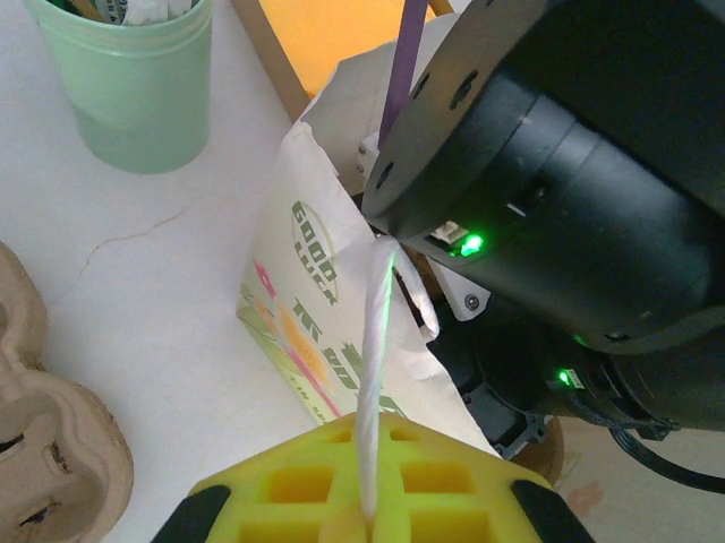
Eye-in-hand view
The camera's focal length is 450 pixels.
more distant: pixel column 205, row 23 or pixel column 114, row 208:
pixel column 114, row 208
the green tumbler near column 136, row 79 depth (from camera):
27.2 cm
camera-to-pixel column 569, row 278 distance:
7.8 cm
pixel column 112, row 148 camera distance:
34.1 cm
